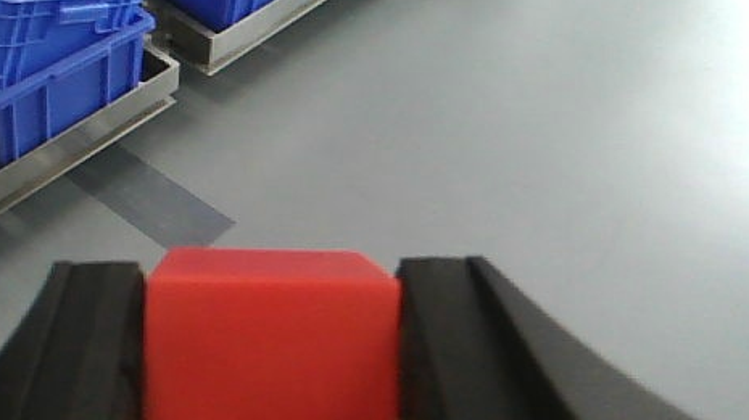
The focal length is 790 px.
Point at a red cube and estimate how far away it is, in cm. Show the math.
Pixel: (271, 345)
Endpoints: (148, 378), (397, 381)
Span in pixels = sqrt((397 - 148)^2 + (381 - 378)^2) = 249 px
Physical span: about 3.2 cm
Distance from the camera = focal length * physical span / span in pixels = 790 * 3.2 / 249 = 10.2 cm
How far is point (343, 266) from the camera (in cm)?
10.8
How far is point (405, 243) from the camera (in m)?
1.479
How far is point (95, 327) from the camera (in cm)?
9.7
